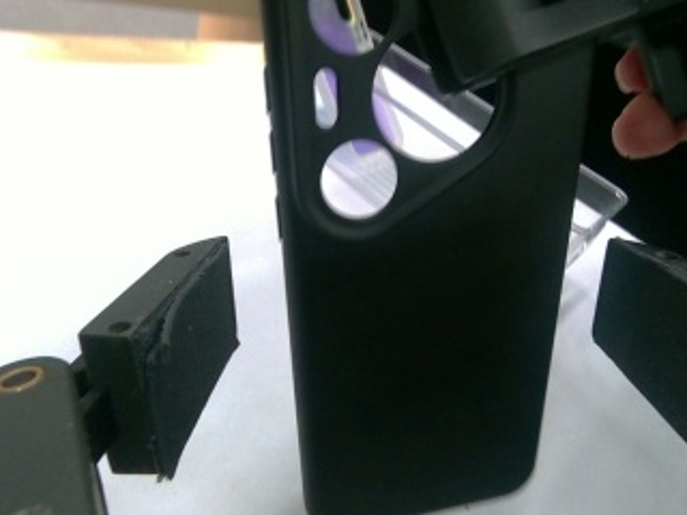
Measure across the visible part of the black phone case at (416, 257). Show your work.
Physical size ≈ 7.2 cm
Edges: (284, 257), (563, 257)
Size in pixels = 563 − 284 = 279 px
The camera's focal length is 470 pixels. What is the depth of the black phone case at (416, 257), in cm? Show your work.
Depth = focal length × physical size ÷ size in pixels = 470 × 7.2 ÷ 279 = 12.1 cm
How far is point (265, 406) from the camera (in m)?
0.194
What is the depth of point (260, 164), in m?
0.326
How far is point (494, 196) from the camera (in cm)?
11.2
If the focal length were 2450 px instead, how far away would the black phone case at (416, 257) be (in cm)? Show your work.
Depth = focal length × physical size ÷ size in pixels = 2450 × 7.2 ÷ 279 = 63.2 cm
